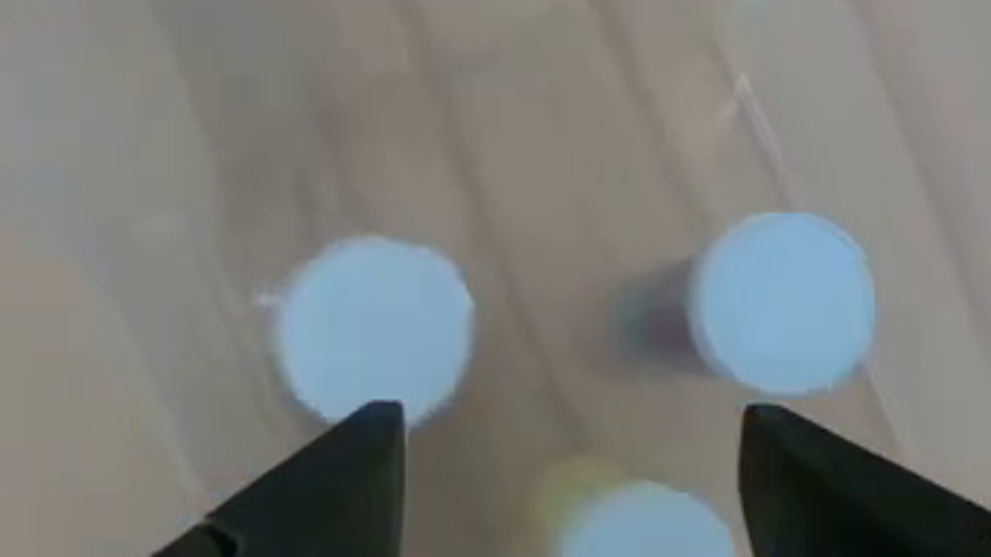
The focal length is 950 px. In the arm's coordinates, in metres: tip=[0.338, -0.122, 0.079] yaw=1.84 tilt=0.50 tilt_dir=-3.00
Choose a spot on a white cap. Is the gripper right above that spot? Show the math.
White cap: at (374, 319)
Where the gripper would land: (516, 424)
Error right in the picture ≈ -0.025 m
Error up in the picture ≈ 0.015 m
Picture right, in the arm's axes = (cos(yaw), sin(yaw)) = (cos(1.84), sin(1.84)) = (-0.266, 0.964)
Picture up, in the arm's axes = (-sin(yaw), cos(yaw)) = (-0.964, -0.266)
Move = error right × picture right + error up × picture up = -0.025 × (-0.266, 0.964) + 0.015 × (-0.964, -0.266) = (-0.008, -0.028) m
New position = tip + move = (0.338, -0.122) + (-0.008, -0.028) = (0.330, -0.150) m
Length of the move = √((-0.008)² + (-0.028)²) = 0.029 m
Lined up (within 0.02 m)? 0.029 ≥ 0.02, so no
